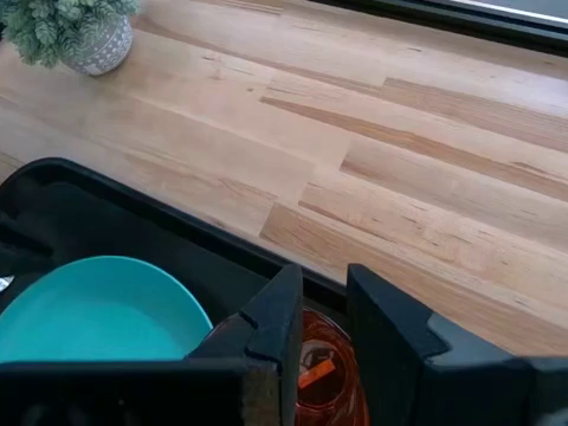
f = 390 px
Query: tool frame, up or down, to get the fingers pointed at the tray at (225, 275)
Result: Down.
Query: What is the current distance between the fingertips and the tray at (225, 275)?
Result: About 267 mm.
